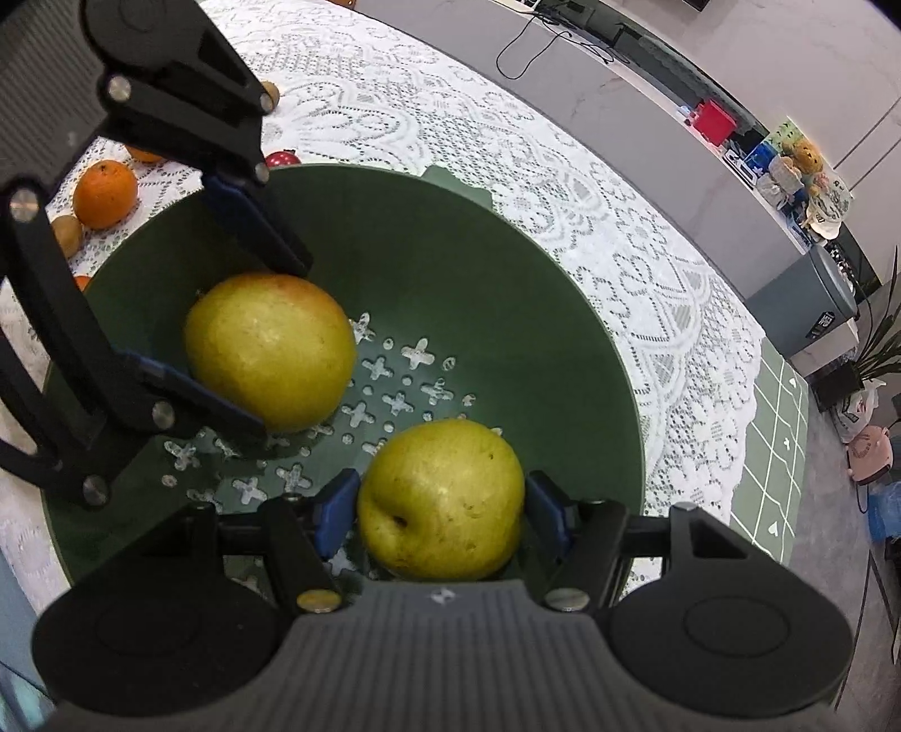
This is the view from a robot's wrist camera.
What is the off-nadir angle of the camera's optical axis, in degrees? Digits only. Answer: 33
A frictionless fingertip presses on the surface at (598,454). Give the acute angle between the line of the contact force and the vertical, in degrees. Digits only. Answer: 70
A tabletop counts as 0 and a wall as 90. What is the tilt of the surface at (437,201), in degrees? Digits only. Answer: 65
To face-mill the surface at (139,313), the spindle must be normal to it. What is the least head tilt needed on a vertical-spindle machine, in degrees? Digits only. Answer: 75
